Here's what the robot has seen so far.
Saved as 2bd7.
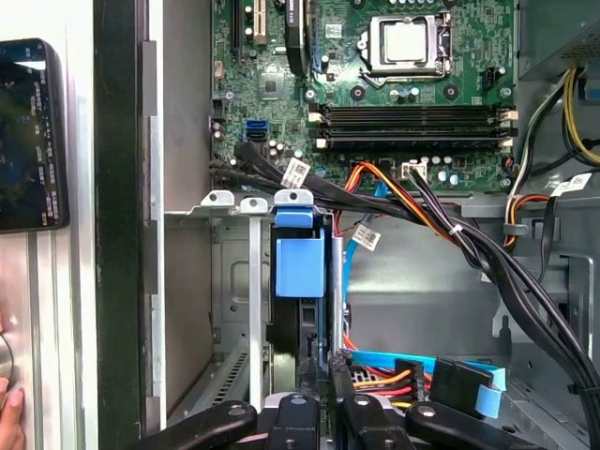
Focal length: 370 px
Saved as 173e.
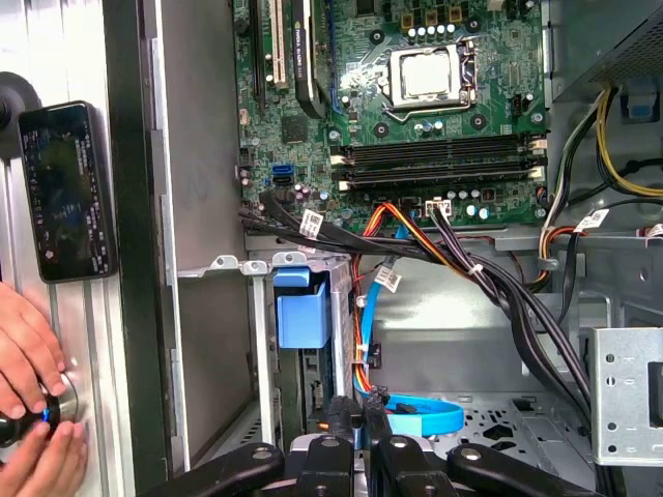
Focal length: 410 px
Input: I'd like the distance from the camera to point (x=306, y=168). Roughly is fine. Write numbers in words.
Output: thirty-four centimetres
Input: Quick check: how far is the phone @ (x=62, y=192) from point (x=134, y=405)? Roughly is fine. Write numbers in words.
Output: twenty-eight centimetres
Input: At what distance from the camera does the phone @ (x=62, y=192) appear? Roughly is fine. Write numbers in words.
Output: thirty-eight centimetres
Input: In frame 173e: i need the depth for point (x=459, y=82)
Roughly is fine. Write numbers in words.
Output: thirty-one centimetres
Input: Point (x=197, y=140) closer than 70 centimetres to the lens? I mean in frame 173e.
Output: yes
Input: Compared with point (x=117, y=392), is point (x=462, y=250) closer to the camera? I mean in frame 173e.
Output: yes
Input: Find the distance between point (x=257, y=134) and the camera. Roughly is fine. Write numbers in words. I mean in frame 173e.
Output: thirty-five centimetres
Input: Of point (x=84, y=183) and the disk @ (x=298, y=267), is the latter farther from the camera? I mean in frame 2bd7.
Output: no
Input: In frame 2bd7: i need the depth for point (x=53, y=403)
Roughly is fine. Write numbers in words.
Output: thirty-four centimetres
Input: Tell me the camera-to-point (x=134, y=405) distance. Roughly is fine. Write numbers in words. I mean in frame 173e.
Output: twenty centimetres
